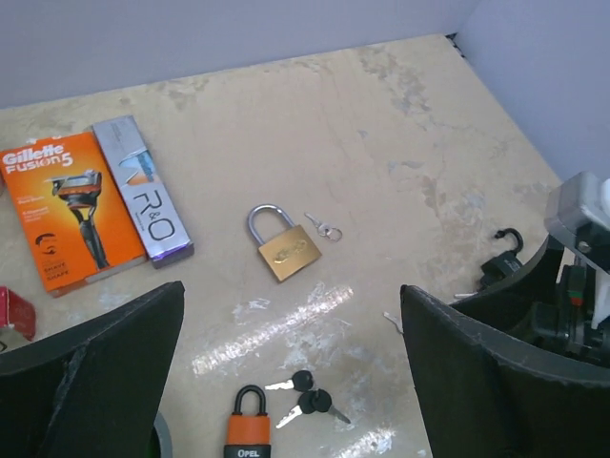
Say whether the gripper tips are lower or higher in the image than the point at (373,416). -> higher
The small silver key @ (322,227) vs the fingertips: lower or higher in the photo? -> higher
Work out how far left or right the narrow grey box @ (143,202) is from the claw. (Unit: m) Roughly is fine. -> left: 0.18 metres
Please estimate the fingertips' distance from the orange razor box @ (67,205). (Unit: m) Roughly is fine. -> approx. 0.37 metres
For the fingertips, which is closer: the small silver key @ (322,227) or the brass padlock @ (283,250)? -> the brass padlock
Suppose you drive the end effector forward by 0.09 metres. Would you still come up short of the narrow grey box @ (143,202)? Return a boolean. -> true
